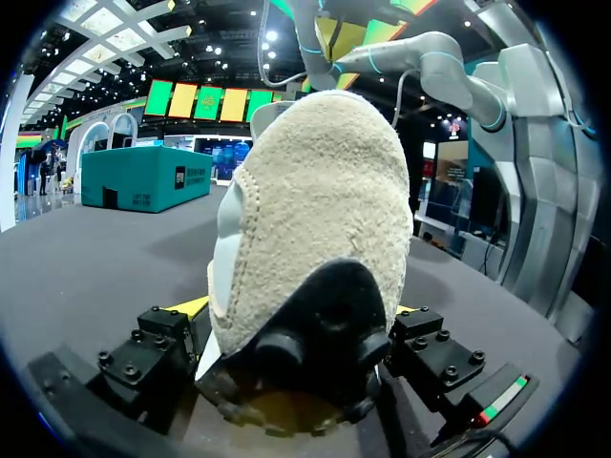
how far away is pixel (450,316) from the camera in this shot
Measure in meters. Digits only.
Answer:
0.138
Compute the depth of pixel (440,96) in camera coordinates. Measure in meters. Digits only.
Answer:
0.319
Compare the depth of pixel (346,127) and pixel (358,87); which is closer to the camera?
Answer:
pixel (346,127)
the camera and pixel (190,87) less than 1.8 m apart? Answer yes or no.
Answer:
No.
What's the distance from my viewpoint to pixel (280,162) (meters)? Digits only.
Answer:
0.057
Is it more than 0.1 m from the camera to pixel (444,289)? Answer yes or no.
Answer:
Yes.
Tell me the distance between pixel (450,316) and pixel (190,87). Measure in meters. Digits only.
Answer:
6.912
